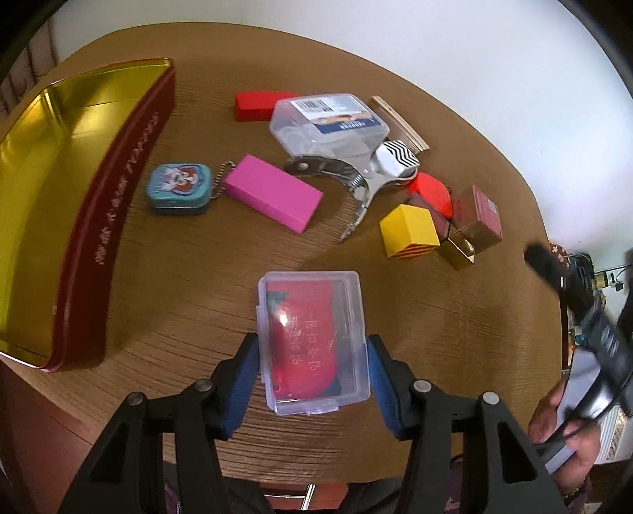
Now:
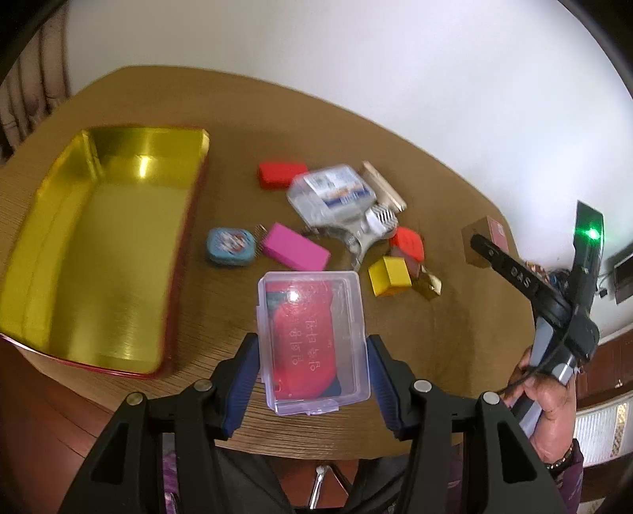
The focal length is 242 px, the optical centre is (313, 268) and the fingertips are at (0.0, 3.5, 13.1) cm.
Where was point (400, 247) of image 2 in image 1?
[423, 197]
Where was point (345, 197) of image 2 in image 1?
[346, 124]
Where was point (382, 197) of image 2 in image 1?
[398, 134]
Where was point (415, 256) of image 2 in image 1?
[443, 211]
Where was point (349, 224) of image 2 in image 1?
[353, 160]
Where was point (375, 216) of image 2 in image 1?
[389, 153]
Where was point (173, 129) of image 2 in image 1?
[136, 65]
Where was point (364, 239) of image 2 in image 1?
[374, 180]
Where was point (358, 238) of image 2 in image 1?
[366, 178]
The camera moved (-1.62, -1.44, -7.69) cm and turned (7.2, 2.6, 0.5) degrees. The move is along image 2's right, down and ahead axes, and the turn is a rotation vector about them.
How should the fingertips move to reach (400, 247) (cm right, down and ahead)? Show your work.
Match in image 1: (423, 197)
Lens distortion: too large to triangulate
Depth: about 29.7 cm
Right of the camera: about 11.2 cm
Down from the camera: about -2.7 cm
From the fingertips = (right, down, depth) - fingertips = (11.2, -2.7, 29.7) - (0.0, 3.5, 13.1) = (11.2, -6.2, 16.6) cm
If I closed now, would that point be between the fingertips? no
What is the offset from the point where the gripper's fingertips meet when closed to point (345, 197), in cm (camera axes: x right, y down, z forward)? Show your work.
Match in image 1: (346, 124)
Lens distortion: too large to triangulate
Depth: about 26.0 cm
Right of the camera: about 3.5 cm
Down from the camera: about -7.8 cm
From the fingertips = (right, down, depth) - fingertips = (3.5, -7.8, 26.0) - (0.0, 3.5, 13.1) = (3.5, -11.3, 12.9) cm
If I closed now, would that point be between the fingertips? no
